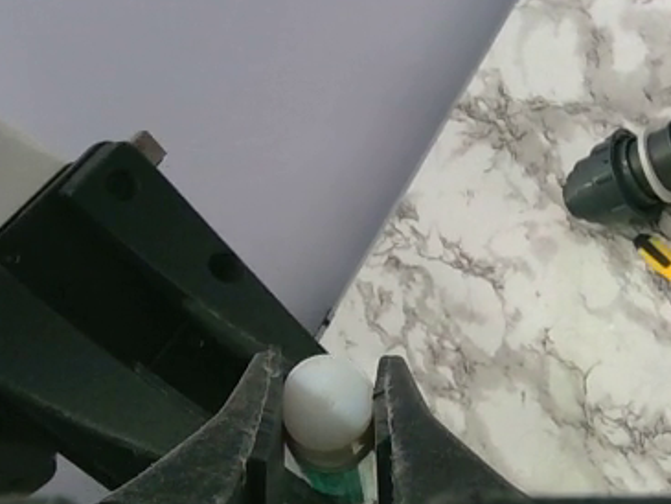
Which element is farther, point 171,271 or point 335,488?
point 171,271

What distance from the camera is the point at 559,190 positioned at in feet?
1.96

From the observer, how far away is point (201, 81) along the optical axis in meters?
0.67

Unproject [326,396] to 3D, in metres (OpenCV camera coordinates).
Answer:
(-0.002, 0.026, 0.128)

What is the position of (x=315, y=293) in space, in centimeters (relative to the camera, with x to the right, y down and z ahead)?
(-2.2, 4.7, 82.2)

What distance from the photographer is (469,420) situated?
598mm

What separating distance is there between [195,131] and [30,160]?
50.2 centimetres

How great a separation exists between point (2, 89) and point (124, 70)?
0.322ft

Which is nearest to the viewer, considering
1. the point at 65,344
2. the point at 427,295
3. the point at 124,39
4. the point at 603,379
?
the point at 65,344

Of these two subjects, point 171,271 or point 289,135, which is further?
point 289,135

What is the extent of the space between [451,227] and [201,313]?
528 millimetres

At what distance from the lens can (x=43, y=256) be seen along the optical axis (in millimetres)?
178

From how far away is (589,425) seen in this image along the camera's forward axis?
0.51m

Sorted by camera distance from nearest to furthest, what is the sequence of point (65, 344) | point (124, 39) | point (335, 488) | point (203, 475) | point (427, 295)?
point (203, 475), point (335, 488), point (65, 344), point (124, 39), point (427, 295)

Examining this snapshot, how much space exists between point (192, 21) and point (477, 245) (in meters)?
0.32

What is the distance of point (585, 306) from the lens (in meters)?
0.54

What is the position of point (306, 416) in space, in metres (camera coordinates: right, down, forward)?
(-0.005, 0.029, 0.126)

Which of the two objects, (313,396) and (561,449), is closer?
(313,396)

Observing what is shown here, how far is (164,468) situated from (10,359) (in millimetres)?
92

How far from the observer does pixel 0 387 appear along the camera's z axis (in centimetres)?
16.5

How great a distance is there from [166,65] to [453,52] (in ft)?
0.99

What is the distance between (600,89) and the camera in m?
0.60

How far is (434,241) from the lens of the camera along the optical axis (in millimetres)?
698
